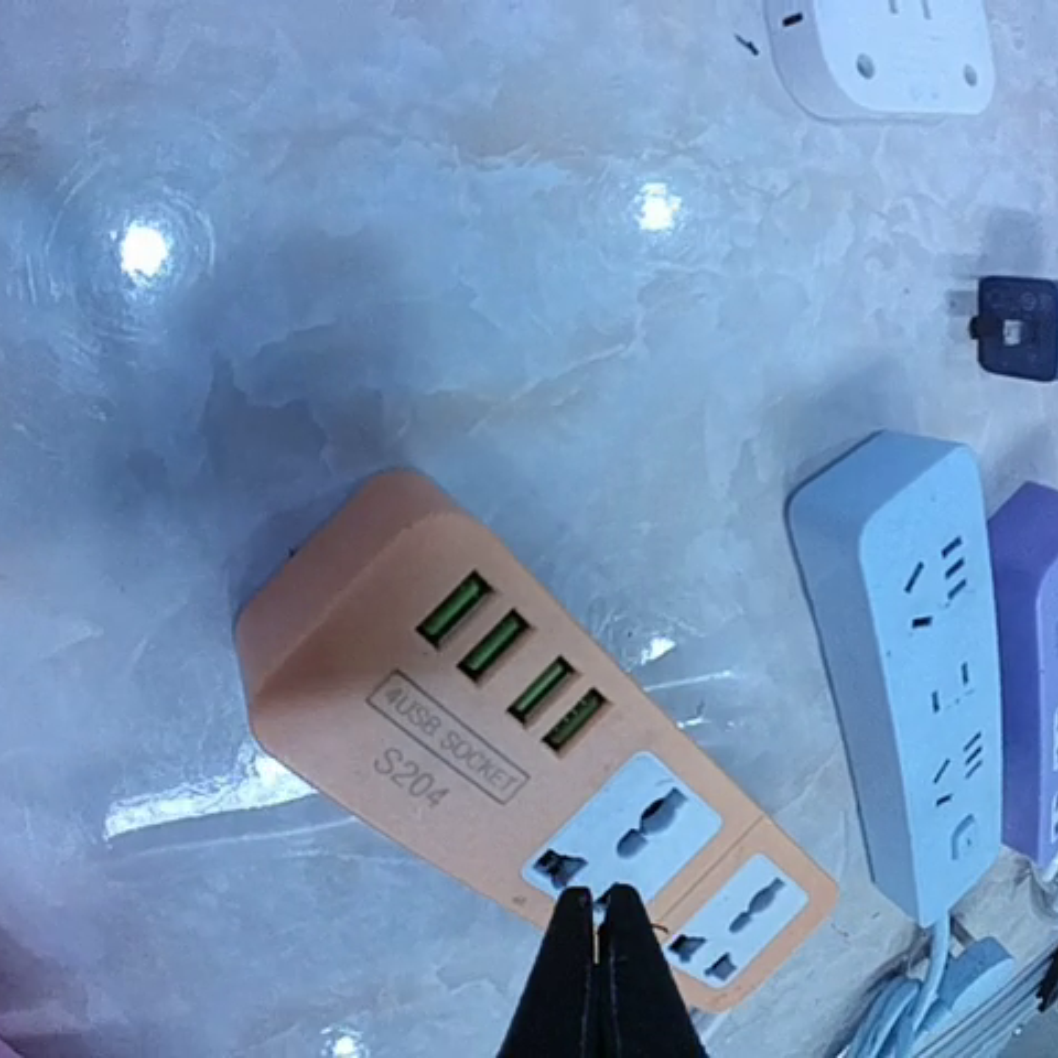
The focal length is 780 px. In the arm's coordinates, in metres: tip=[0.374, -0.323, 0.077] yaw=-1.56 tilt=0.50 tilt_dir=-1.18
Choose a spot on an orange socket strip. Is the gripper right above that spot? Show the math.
Orange socket strip: at (430, 688)
Going straight down, the gripper lands at: (495, 782)
Offset right in the image ≈ -0.009 m
Offset up in the image ≈ 0.021 m
Image right, in the arm's axes = (cos(yaw), sin(yaw)) = (cos(-1.56), sin(-1.56)) = (0.011, -1.000)
Image up, in the arm's axes = (-sin(yaw), cos(yaw)) = (1.000, 0.011)
Move = offset right * image right + offset up * image up = -0.009 * (0.011, -1.000) + 0.021 * (1.000, 0.011) = (0.021, 0.009) m
Target = tip + move = (0.374, -0.323) + (0.021, 0.009) = (0.395, -0.314) m
Distance to move = sqrt(0.021^2 + 0.009^2) = 0.023 m
Lined up (within 0.02 m)? 0.023 >= 0.02, so no
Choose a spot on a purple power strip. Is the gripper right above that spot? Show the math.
Purple power strip: at (1052, 538)
Going straight down, the gripper lands at: (495, 782)
Offset right in the image ≈ 0.176 m
Offset up in the image ≈ 0.014 m
Image right, in the arm's axes = (cos(yaw), sin(yaw)) = (cos(-1.56), sin(-1.56)) = (0.011, -1.000)
Image up, in the arm's axes = (-sin(yaw), cos(yaw)) = (1.000, 0.011)
Move = offset right * image right + offset up * image up = 0.176 * (0.011, -1.000) + 0.014 * (1.000, 0.011) = (0.016, -0.176) m
Target = tip + move = (0.374, -0.323) + (0.016, -0.176) = (0.390, -0.499) m
Distance to move = sqrt(0.016^2 + (-0.176)^2) = 0.177 m
Lined up (within 0.02 m)? 0.177 >= 0.02, so no
